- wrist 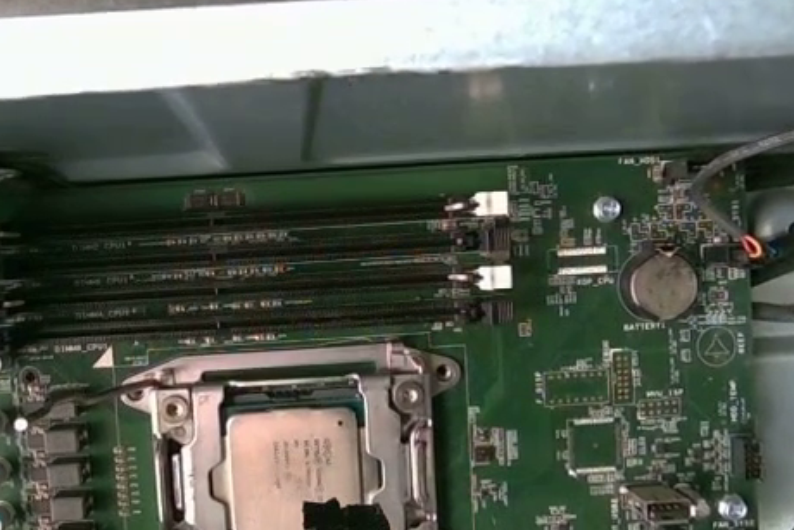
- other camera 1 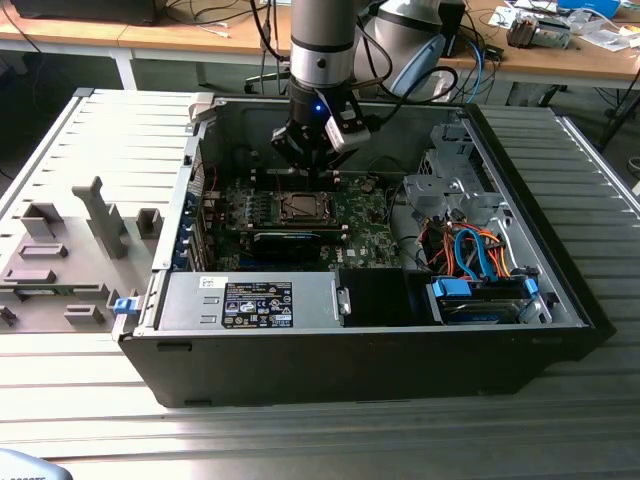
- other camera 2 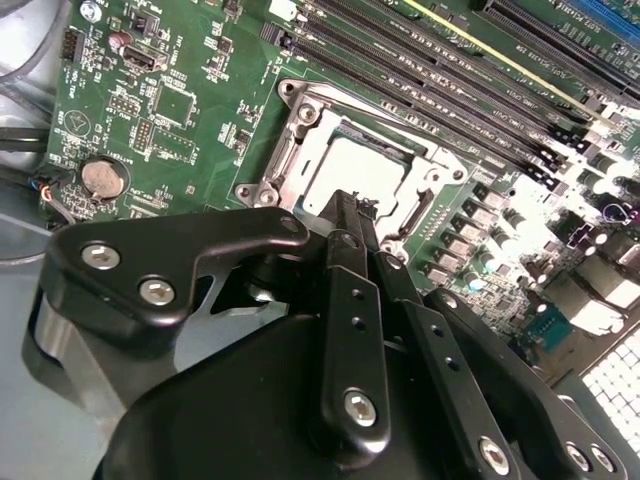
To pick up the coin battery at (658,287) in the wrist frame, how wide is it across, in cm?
Approximately 2.3 centimetres.
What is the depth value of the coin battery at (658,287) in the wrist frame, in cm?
That's 20.2 centimetres.
